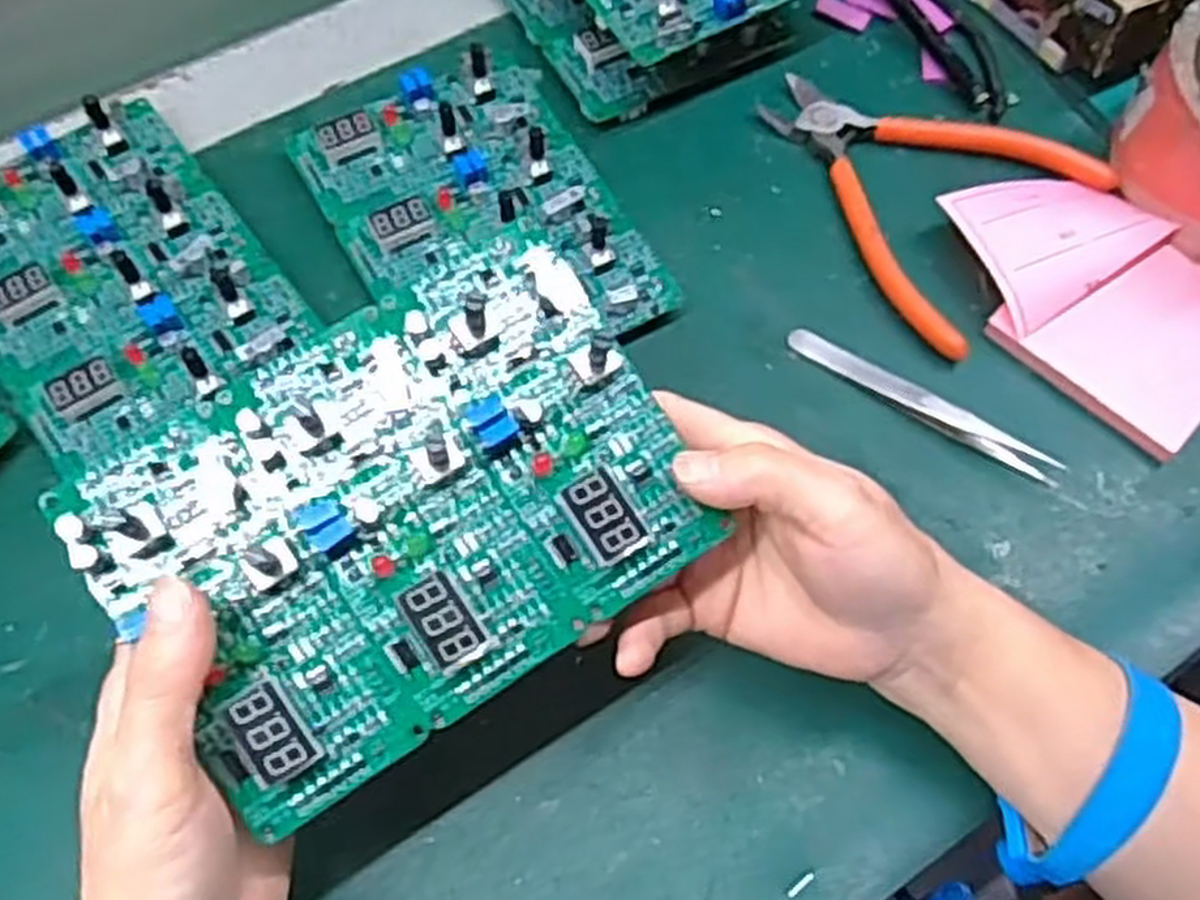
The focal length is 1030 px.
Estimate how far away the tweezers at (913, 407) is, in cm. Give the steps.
Opposite edges: (788, 334), (1051, 473)
Actual size across the view: about 11.4 cm
Apparent size = sqrt((1051 - 788)^2 + (473 - 334)^2) = 297 px
Distance = focal length * actual size / apparent size = 1030 * 11.4 / 297 = 39.5 cm
